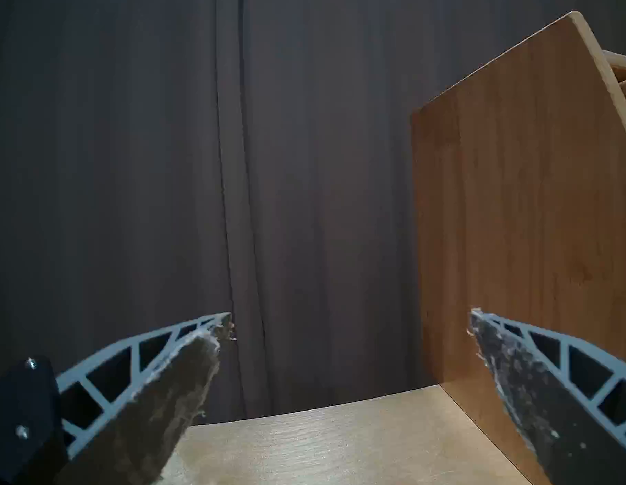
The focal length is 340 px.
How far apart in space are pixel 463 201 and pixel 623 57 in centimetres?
19.6

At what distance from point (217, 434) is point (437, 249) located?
352mm

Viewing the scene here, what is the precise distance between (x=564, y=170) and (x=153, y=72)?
3.300 feet

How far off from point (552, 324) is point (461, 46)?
1076 mm

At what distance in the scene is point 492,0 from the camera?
96.1cm

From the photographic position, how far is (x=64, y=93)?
0.866m

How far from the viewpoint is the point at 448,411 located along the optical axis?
38.4 cm

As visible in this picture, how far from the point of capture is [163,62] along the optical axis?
880mm

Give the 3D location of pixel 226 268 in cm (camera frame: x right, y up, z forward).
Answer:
(-24.3, -7.5, 95.4)

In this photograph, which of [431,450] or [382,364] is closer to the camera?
[431,450]

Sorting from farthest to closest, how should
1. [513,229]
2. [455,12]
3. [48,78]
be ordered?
[455,12]
[48,78]
[513,229]

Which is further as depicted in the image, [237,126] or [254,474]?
[237,126]

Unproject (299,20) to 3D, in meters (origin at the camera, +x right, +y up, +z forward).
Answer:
(-0.051, 0.664, 0.940)

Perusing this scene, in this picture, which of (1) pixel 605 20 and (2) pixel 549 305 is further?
(1) pixel 605 20

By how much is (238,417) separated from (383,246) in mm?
667

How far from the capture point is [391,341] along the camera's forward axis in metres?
1.026

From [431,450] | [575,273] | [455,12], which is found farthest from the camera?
[455,12]

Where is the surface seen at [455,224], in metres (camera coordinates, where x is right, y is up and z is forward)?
(0.162, 0.020, 0.364)

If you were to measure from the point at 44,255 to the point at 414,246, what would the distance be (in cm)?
107.5

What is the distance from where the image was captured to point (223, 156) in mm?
914

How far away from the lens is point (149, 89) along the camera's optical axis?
885 millimetres

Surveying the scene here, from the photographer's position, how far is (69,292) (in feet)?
3.000

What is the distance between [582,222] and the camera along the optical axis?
0.192 metres
